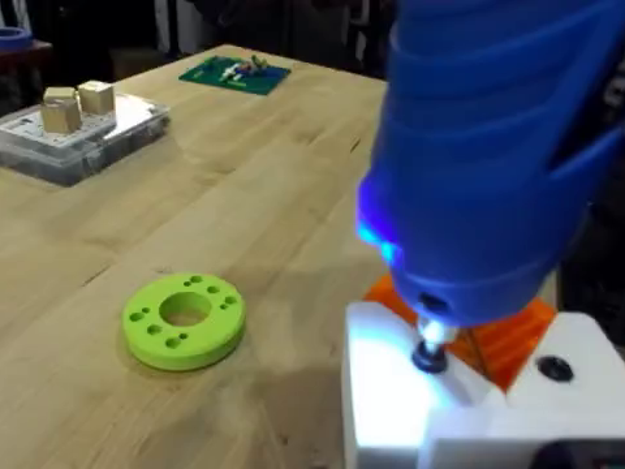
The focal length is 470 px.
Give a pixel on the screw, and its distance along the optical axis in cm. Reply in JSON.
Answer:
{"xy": [432, 355], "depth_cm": 9.7}

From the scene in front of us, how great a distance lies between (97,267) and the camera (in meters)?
0.415

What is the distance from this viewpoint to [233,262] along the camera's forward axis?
43.8 cm

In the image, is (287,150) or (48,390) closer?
(48,390)

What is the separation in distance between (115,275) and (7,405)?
131mm

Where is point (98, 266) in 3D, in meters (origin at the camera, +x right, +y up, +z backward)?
(-0.185, -0.028, -0.415)

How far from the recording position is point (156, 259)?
431mm

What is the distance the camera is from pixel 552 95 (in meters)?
0.071

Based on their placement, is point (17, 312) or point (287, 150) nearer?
point (17, 312)

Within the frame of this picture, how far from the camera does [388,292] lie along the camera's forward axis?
5.07 inches

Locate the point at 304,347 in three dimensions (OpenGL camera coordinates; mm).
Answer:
(-6, -87, -364)

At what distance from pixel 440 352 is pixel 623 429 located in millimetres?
35

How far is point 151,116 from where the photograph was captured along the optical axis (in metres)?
0.608

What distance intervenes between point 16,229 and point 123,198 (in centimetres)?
10.1

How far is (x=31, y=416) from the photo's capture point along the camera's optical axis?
29.8 cm

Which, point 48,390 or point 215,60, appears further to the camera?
point 215,60

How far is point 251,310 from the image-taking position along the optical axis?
1.282ft

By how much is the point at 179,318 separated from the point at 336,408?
0.141 metres
